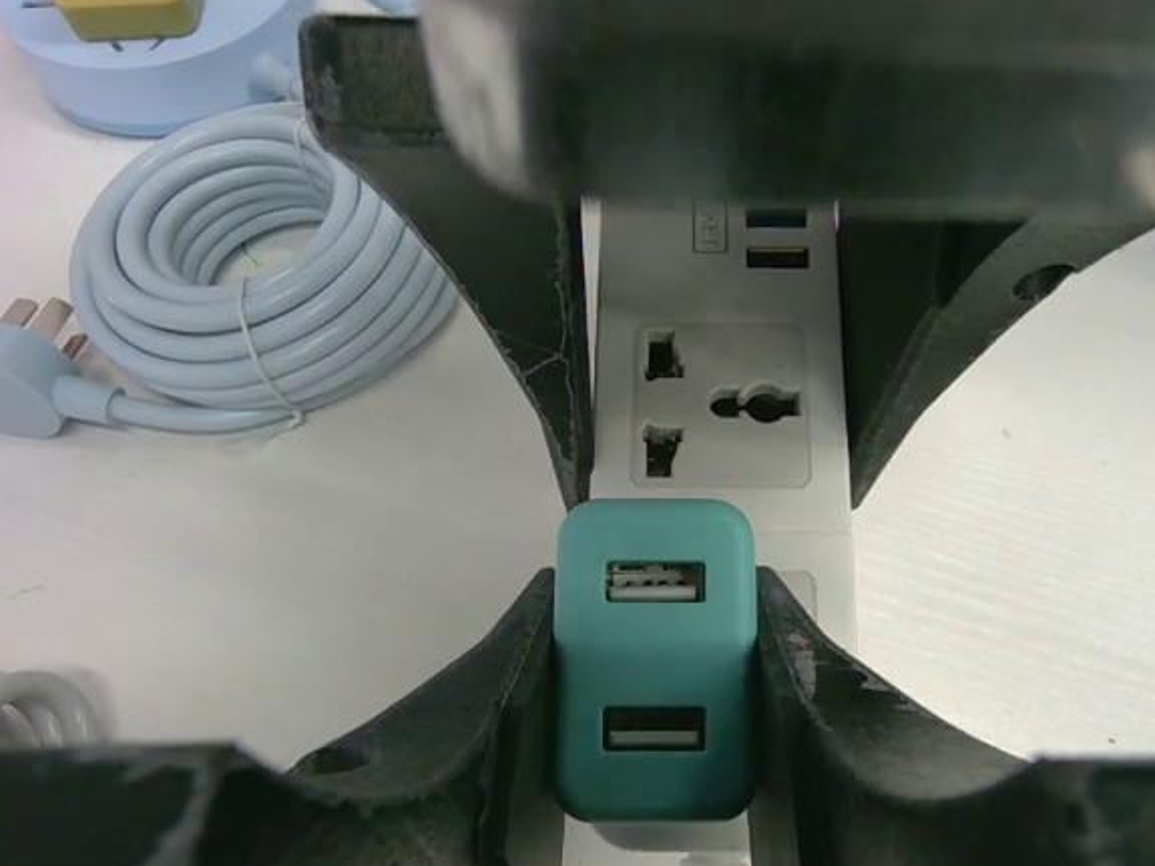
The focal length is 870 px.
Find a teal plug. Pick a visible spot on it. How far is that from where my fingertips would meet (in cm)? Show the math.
Where the fingertips would meet: pixel (661, 586), depth ≈ 14.9 cm
Teal plug: pixel (655, 613), depth ≈ 10.7 cm
Ahead = object depth − fingertip depth = 10.7 − 14.9 = -4.2 cm
Right of the fingertips ≈ 0.0 cm
Down from the fingertips ≈ -0.2 cm
Distance = √(ahead² + right² + down²) = √((-4.2)² + 0.0² + (-0.2)²) = 4.2 cm
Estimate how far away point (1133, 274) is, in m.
0.298
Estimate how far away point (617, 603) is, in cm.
10.8
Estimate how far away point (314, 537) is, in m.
0.239
